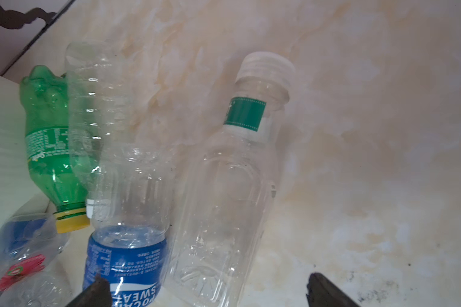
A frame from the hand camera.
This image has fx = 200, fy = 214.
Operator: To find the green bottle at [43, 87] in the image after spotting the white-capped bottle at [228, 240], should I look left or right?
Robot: left
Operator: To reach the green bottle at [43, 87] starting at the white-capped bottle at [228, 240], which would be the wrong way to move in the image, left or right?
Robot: right
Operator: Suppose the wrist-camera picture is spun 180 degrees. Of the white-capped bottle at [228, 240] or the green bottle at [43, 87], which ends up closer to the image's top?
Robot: the white-capped bottle
